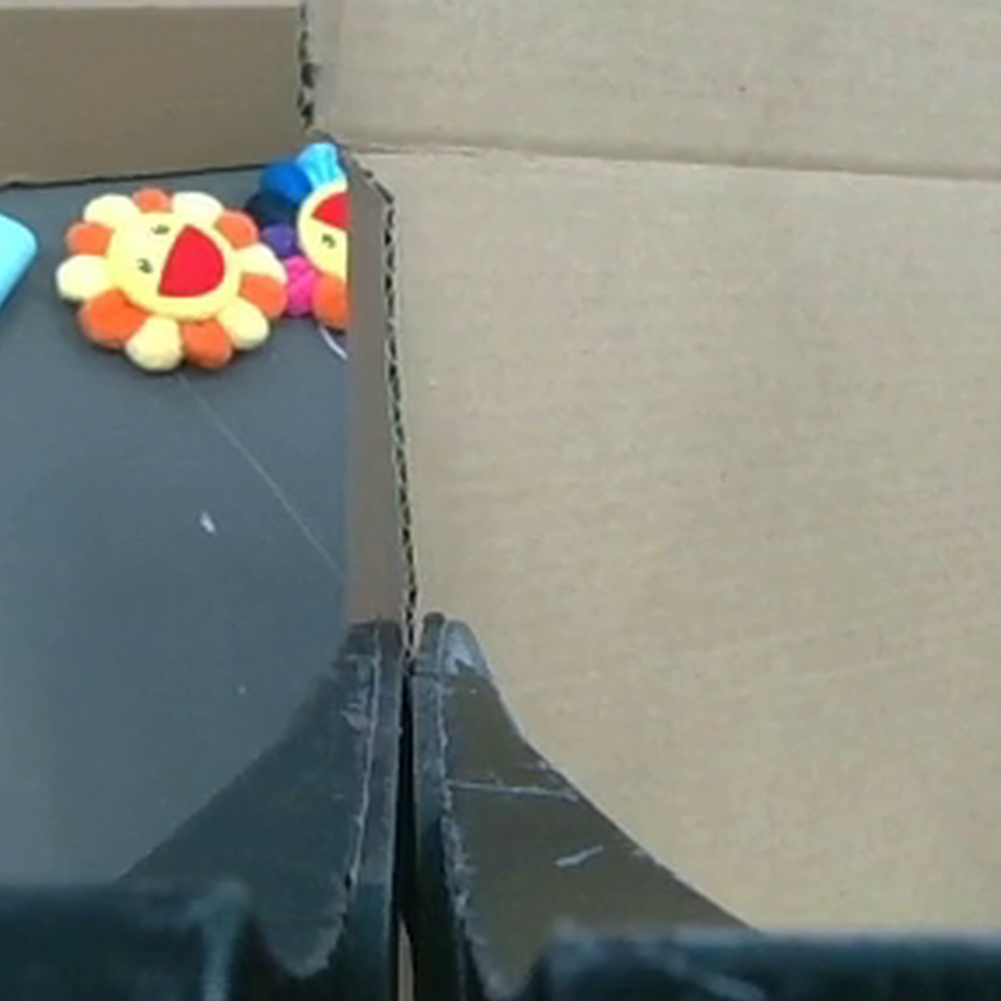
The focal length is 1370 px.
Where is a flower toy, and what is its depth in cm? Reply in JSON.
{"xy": [169, 278], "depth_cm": 39.9}
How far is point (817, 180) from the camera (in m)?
0.21
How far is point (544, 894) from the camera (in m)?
0.08
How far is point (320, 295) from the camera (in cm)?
42.9
